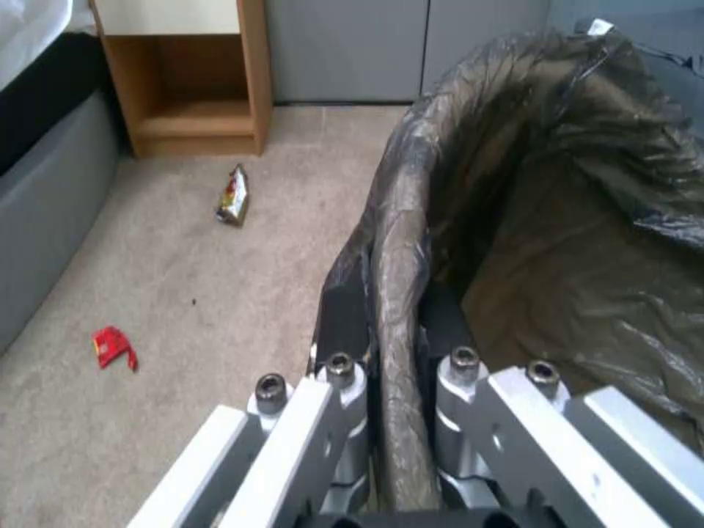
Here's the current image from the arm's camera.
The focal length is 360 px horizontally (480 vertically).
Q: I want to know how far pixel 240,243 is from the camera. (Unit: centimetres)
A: Approx. 89.9 cm.
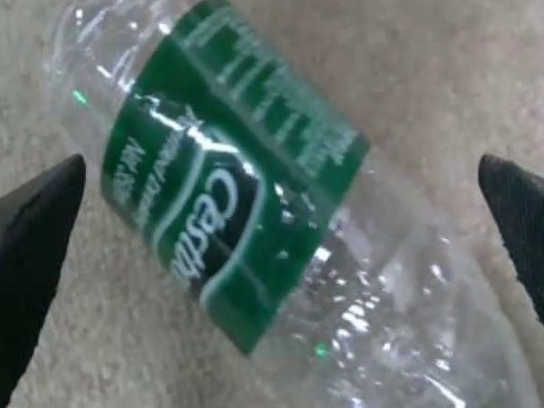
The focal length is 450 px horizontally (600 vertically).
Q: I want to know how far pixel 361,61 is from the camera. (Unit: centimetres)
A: Approx. 18.3 cm.
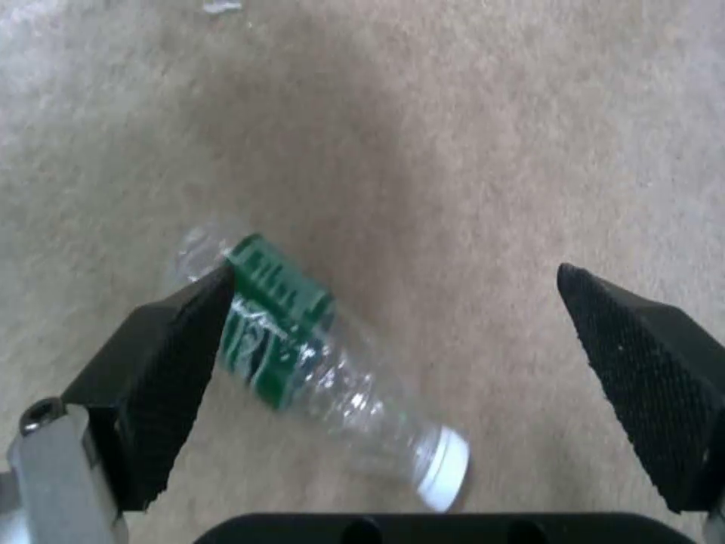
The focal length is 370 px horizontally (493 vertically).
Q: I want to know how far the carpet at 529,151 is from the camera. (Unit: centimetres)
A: Approx. 28.9 cm.
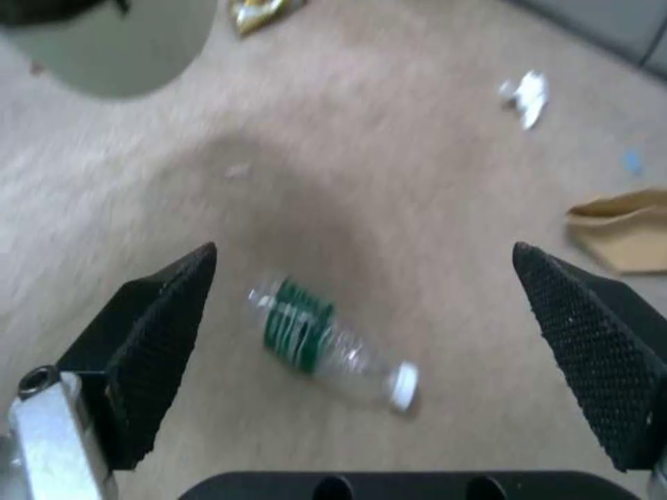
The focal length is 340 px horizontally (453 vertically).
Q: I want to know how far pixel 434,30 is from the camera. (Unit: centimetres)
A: Approx. 74.6 cm.
